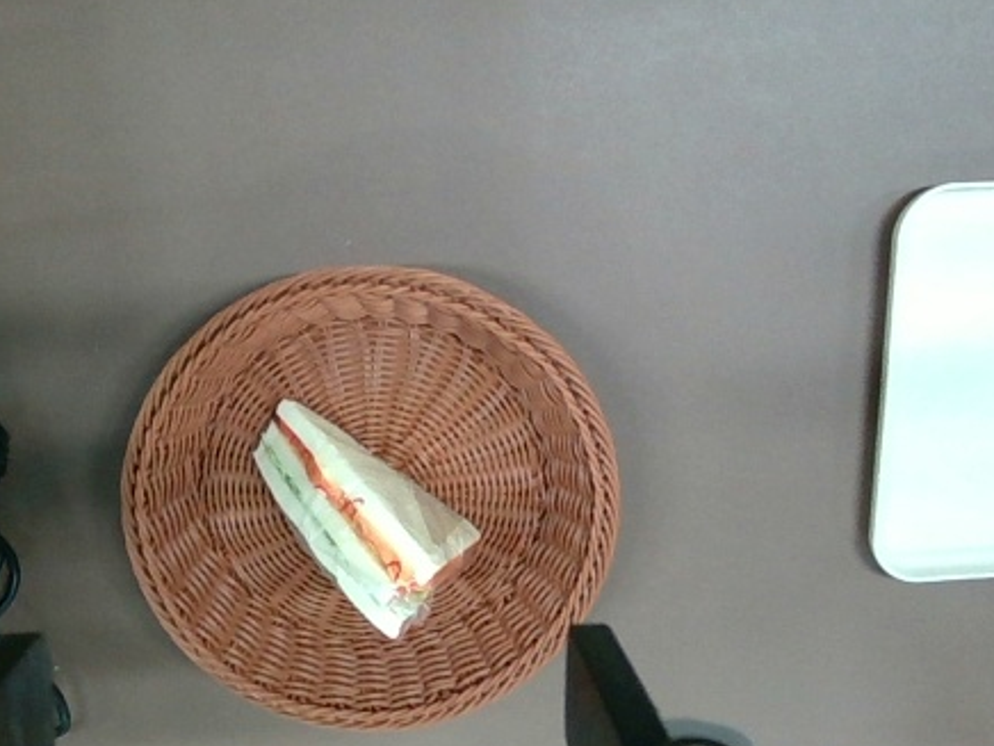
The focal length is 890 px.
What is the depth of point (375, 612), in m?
0.464
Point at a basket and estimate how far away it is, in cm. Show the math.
Location: (238, 569)
Edges: (121, 498), (618, 498)
Apparent size = 618 - 121 = 497 px
True size ~ 29.1 cm
Distance from the camera = focal length * true size / apparent size = 890 * 29.1 / 497 = 52.1 cm
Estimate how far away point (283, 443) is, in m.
0.523
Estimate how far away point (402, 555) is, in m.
0.459
